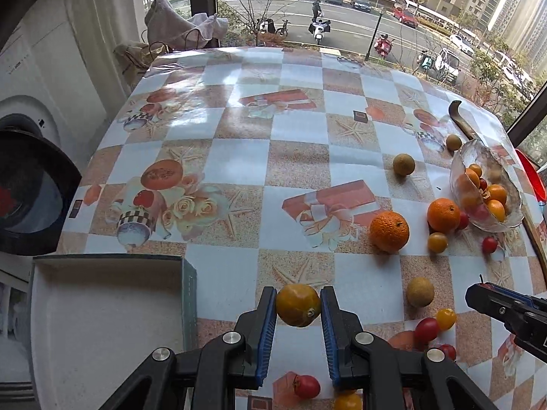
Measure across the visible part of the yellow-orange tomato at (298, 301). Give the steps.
Real size ≈ 2.2 cm
Endpoints: (298, 283), (298, 327)
Size in the image = 327 - 283 = 44 px
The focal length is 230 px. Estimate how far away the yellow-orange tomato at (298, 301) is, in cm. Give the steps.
Distance from the camera = focal length · real size / size in the image = 230 · 2.2 / 44 = 11.5 cm
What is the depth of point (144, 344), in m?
0.150
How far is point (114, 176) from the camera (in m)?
0.211
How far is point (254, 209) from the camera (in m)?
0.214
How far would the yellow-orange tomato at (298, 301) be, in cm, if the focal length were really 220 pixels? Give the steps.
Distance from the camera = focal length · real size / size in the image = 220 · 2.2 / 44 = 11.0 cm
